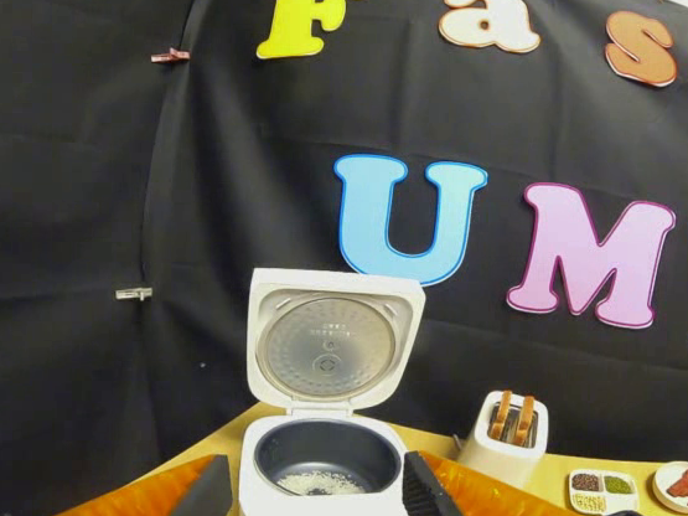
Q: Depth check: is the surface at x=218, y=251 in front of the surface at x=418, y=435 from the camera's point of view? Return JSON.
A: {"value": false}
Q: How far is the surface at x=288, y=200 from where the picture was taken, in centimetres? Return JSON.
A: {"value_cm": 91.4}
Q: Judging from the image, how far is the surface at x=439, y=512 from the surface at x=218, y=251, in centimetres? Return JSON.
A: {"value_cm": 95.6}
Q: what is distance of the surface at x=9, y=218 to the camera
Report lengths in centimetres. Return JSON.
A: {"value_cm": 61.3}
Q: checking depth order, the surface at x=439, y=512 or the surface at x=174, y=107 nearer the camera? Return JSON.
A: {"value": "surface at x=439, y=512"}
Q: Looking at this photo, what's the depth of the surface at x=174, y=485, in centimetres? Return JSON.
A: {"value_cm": 10.3}
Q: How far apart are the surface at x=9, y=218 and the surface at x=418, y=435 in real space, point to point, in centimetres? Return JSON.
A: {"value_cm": 106.3}
